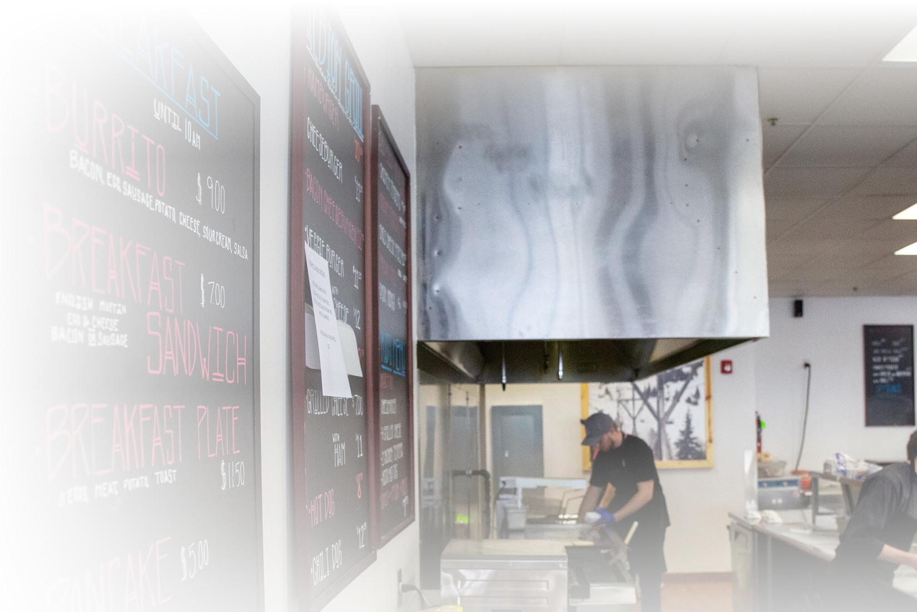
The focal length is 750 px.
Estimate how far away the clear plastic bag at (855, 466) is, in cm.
485.2
